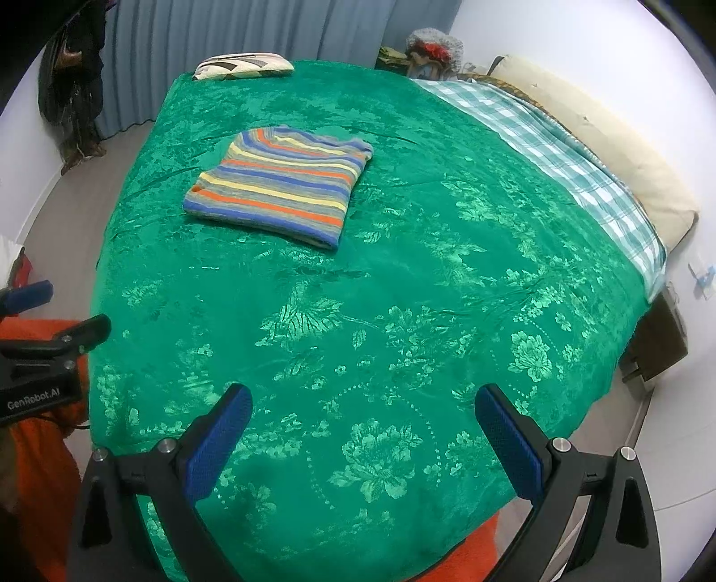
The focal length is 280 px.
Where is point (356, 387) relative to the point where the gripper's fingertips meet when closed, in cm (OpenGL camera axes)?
(-0.5, -2.7, -8.0)

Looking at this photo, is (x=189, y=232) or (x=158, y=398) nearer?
(x=158, y=398)

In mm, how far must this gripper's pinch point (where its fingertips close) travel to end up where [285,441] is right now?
89

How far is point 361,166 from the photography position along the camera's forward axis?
0.368 meters

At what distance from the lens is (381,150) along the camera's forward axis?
1.504 ft

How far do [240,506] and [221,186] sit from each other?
0.328 m

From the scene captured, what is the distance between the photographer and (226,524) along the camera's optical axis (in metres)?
0.121

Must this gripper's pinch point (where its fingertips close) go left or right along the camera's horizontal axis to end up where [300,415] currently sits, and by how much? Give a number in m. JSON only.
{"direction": "left", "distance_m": 0.045}

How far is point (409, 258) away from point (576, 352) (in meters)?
0.249

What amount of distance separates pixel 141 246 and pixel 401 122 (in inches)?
25.58

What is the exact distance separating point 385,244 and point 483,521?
11.89 inches

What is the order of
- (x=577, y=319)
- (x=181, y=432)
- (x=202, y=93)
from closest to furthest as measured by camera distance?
1. (x=181, y=432)
2. (x=577, y=319)
3. (x=202, y=93)

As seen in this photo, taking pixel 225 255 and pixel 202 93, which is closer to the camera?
pixel 225 255

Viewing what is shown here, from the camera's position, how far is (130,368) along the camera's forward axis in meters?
0.164

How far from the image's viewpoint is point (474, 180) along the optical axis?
19.21 inches

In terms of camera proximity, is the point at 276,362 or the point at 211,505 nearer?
the point at 211,505

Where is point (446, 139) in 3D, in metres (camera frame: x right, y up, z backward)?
(0.227, 0.445, -0.615)

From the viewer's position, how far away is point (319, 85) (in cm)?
70.7

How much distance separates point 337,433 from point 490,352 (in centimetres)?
16.4

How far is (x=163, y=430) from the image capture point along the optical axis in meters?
0.147

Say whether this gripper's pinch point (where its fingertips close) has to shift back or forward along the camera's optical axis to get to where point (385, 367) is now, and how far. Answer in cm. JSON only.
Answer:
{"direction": "forward", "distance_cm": 9.5}

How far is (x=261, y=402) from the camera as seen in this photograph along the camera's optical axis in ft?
0.606

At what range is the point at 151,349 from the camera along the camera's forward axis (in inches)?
7.07

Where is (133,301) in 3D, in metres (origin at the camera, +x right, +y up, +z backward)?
(-0.219, 0.005, -0.198)

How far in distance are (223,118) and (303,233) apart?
43.8 centimetres

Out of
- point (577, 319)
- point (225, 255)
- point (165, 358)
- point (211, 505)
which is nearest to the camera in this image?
point (211, 505)

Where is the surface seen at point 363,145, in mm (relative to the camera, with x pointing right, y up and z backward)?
(2, 272, -410)
